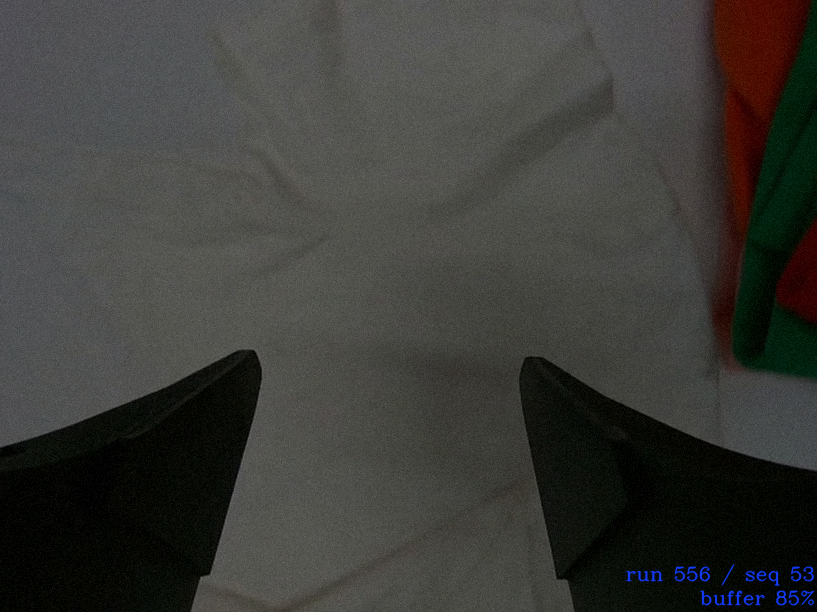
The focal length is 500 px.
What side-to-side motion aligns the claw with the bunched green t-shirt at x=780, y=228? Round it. right: 15 centimeters
